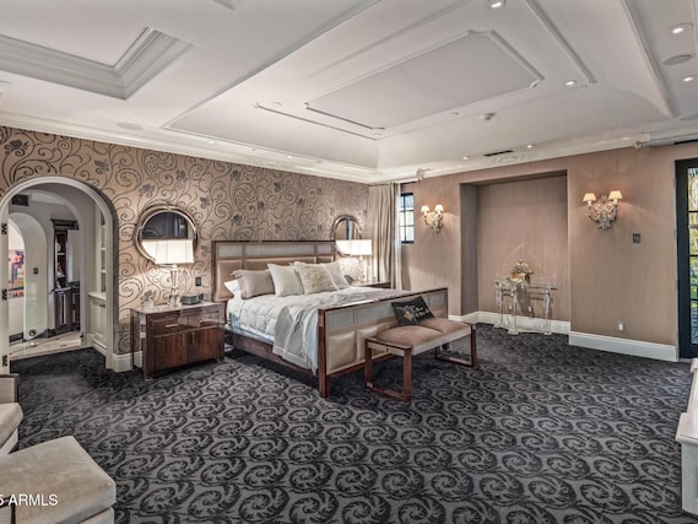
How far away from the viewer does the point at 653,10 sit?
7.76 feet

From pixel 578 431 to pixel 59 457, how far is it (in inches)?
130

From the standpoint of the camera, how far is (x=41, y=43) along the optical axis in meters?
3.01

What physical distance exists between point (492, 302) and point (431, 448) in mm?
4591

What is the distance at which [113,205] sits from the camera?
4613mm

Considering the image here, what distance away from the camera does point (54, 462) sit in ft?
6.04

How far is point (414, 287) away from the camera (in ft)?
24.6

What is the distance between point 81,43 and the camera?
3.01 meters

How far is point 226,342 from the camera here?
17.7ft

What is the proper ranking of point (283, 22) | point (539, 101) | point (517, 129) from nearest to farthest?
point (283, 22), point (539, 101), point (517, 129)

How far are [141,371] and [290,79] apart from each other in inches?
143

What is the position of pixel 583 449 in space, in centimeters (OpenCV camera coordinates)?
(164, 131, 270)

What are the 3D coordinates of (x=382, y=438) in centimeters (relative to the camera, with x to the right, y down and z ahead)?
(25, 132, 293)

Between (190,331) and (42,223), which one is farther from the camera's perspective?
(42,223)

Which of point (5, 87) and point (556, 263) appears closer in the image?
point (5, 87)

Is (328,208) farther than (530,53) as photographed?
Yes

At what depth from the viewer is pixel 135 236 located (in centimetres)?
477

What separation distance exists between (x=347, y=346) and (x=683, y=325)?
4.13m

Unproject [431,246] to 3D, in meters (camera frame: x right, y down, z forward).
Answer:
(1.50, -0.29, 7.11)

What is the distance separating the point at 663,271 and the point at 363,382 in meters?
3.88

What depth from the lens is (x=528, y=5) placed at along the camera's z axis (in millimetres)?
2390

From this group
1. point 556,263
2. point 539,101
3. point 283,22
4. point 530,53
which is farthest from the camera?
point 556,263

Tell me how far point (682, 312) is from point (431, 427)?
3816 millimetres
